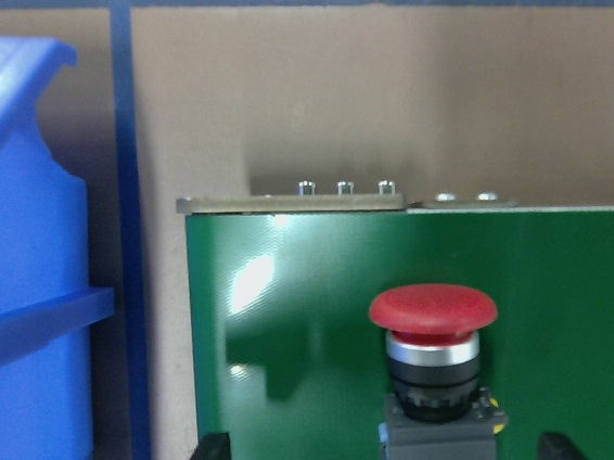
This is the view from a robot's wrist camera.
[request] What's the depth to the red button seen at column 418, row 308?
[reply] 16.8 centimeters
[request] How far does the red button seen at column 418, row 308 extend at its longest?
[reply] 4.4 centimeters
